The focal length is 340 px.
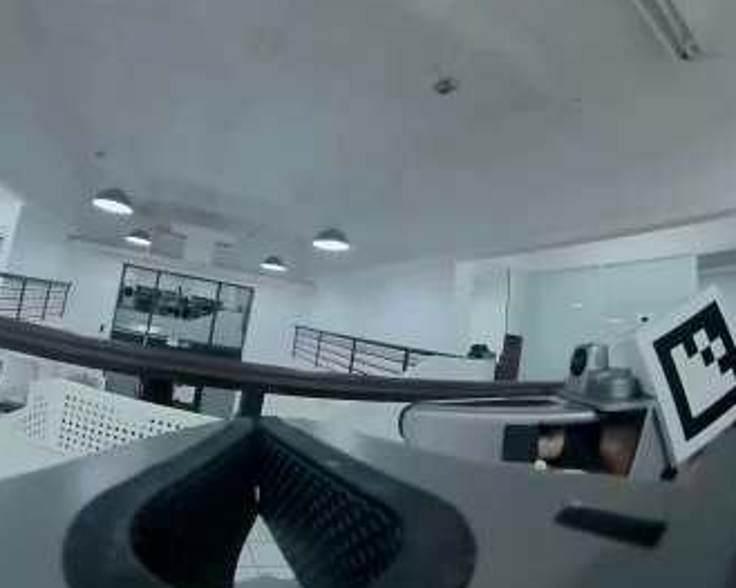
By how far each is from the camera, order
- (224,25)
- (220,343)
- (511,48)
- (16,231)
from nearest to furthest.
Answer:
(224,25), (511,48), (16,231), (220,343)

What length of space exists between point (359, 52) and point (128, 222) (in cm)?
590.9

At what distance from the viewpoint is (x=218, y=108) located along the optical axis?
318.3 centimetres

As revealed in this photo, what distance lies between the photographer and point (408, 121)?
11.630 ft

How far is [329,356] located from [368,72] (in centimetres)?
522.4

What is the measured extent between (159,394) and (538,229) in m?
7.701

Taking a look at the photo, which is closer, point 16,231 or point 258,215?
point 16,231

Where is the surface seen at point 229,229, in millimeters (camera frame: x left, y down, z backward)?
(2800, -1323, -6414)

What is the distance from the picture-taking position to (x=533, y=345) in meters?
5.100

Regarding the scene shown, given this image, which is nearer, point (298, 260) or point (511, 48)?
point (511, 48)

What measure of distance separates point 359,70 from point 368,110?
0.589 m

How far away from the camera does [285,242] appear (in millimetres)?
7173

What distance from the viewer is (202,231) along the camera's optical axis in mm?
5934

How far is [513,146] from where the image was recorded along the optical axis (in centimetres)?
366.3

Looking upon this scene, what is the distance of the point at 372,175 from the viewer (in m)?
4.678

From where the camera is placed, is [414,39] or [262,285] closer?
[414,39]

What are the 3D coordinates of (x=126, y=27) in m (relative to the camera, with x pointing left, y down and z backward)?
(1.973, -2.407, -1.882)

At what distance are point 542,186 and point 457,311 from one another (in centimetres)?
187.5

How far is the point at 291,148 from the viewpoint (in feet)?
13.217

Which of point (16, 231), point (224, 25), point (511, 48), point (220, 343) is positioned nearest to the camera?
point (224, 25)

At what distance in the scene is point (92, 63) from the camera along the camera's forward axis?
85.02 inches

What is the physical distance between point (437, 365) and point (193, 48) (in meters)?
3.732

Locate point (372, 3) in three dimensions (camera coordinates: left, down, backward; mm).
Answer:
(-202, -2165, -2083)
